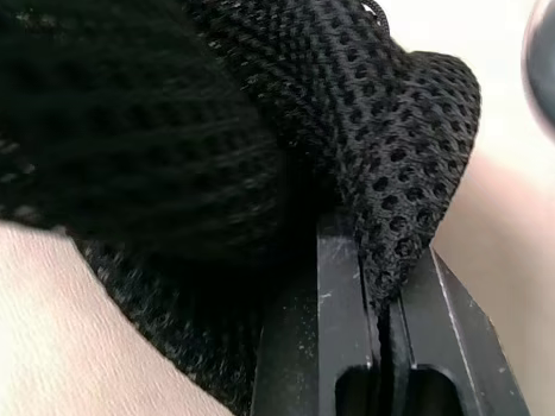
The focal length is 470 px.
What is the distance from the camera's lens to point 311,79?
0.08 meters

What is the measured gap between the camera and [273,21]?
0.08m

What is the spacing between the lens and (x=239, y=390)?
7.3 centimetres

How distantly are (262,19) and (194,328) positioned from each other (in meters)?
0.06

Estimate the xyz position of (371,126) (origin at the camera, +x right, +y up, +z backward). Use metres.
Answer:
(0.014, 0.012, -0.070)

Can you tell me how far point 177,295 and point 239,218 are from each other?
1.6cm

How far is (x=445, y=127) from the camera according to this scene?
0.07 meters

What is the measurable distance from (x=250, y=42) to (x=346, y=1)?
0.74 inches

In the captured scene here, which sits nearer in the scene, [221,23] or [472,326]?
[472,326]

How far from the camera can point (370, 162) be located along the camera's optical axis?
6.7 cm

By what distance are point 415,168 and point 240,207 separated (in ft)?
0.08

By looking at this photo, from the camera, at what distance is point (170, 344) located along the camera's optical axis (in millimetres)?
74

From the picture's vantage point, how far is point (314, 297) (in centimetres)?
6.4

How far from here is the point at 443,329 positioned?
6.0 cm

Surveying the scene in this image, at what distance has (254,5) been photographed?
8.5 centimetres

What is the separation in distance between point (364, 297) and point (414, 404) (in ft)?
0.05

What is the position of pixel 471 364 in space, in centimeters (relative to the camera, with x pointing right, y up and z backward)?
(2.4, -1.9, -5.7)

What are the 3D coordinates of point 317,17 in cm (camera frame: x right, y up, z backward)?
(0.7, 3.3, -8.0)

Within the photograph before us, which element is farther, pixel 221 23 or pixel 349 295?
pixel 221 23
